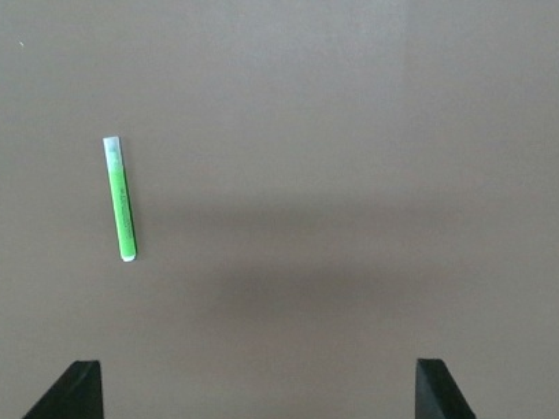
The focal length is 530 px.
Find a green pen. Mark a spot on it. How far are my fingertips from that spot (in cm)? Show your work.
Where the fingertips would meet: at (260, 370), depth ≈ 16.4 cm
Green pen: at (111, 143), depth ≈ 54.4 cm
Forward = object depth - fingertip depth = 54.4 - 16.4 = 38.0 cm
Right of the fingertips ≈ -17.6 cm
Down from the fingertips ≈ -9.0 cm
Distance = √(forward² + right² + down²) = √(38.0² + (-17.6)² + (-9.0)²) = 42.8 cm
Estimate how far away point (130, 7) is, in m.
0.528
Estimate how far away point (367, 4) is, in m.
0.520
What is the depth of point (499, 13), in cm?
51.7
